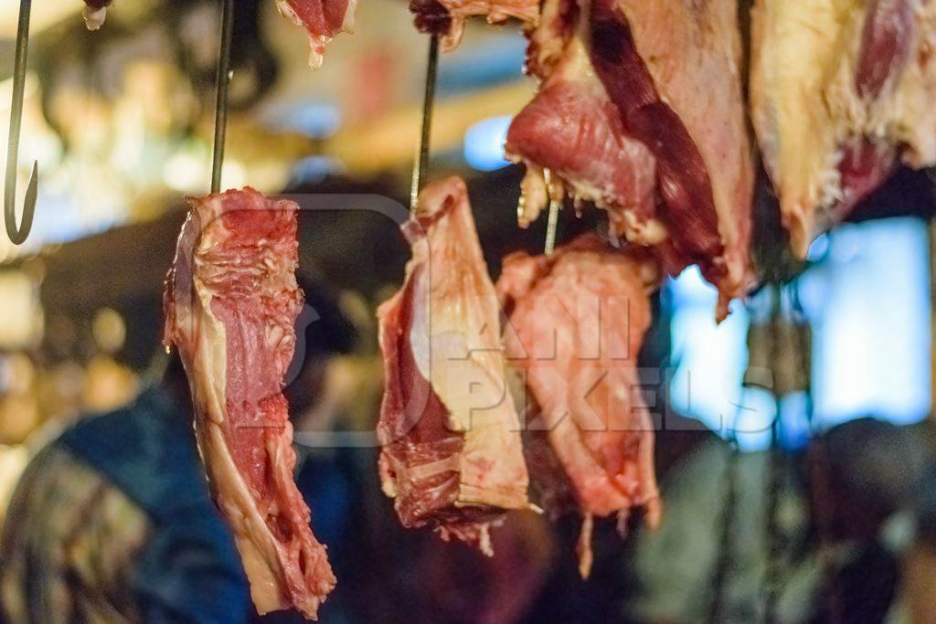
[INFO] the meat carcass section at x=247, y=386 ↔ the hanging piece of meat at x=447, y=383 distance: 0.155 metres
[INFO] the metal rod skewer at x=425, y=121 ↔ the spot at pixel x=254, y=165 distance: 0.193 metres
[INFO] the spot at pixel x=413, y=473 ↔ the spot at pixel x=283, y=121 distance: 0.361 metres
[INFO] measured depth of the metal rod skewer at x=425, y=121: 1.168 metres
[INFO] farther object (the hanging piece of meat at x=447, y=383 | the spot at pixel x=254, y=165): The spot at pixel x=254, y=165
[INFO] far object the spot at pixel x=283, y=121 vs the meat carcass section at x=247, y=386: The spot at pixel x=283, y=121
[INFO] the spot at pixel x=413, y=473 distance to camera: 1.124 metres
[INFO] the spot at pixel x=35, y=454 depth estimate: 1.270 metres
